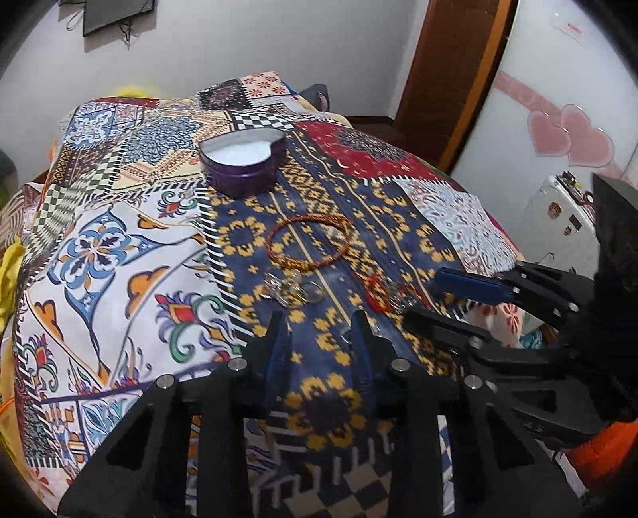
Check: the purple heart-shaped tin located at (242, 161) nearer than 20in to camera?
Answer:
yes
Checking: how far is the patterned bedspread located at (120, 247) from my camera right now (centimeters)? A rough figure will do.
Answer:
14cm
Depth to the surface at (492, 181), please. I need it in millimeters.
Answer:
883mm
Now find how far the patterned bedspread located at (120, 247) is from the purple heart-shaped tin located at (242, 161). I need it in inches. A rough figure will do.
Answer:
5in
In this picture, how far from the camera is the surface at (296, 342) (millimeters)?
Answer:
135mm
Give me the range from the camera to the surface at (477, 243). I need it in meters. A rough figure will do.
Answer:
0.21m
